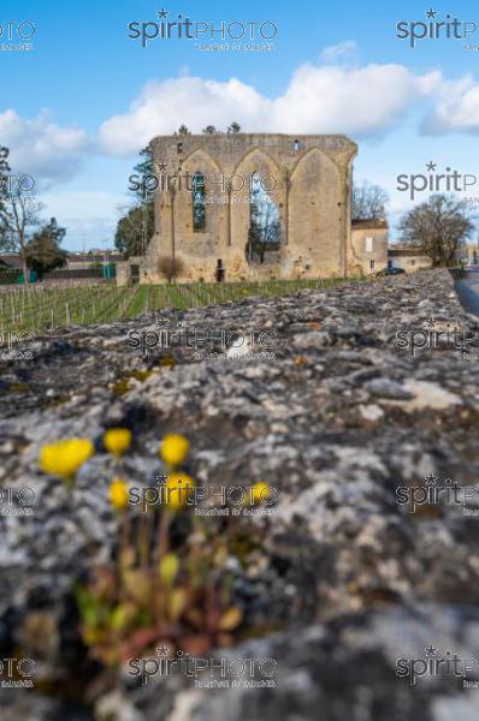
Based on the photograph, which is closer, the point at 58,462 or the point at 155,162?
the point at 58,462

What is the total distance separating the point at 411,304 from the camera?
600 centimetres

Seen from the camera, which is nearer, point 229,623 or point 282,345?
point 229,623

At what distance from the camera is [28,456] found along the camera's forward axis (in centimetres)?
179

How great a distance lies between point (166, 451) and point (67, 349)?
253cm

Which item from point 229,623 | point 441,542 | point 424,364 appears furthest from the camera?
point 424,364

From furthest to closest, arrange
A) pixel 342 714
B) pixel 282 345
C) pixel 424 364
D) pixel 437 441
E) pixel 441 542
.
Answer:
1. pixel 282 345
2. pixel 424 364
3. pixel 437 441
4. pixel 441 542
5. pixel 342 714

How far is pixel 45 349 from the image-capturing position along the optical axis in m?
3.54

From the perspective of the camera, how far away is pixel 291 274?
157ft

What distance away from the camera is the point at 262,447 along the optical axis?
1890 mm

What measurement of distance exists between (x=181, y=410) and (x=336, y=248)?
157 feet

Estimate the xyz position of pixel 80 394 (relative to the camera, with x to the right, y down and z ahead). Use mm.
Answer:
(-700, 150, 2543)

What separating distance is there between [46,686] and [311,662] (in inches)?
19.5

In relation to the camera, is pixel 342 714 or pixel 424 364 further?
pixel 424 364

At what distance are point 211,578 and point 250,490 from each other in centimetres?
44

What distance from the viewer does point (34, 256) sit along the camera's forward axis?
56312 millimetres

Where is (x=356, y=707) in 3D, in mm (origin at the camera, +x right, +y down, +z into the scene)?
(186, 552, 921)

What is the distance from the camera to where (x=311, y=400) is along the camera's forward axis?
235cm

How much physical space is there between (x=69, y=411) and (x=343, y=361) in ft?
4.40

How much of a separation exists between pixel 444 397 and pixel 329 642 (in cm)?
137

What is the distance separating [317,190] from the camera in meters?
48.0

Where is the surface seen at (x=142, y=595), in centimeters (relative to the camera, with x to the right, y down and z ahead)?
(-19, 47, 115)

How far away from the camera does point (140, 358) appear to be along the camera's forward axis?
3201 mm
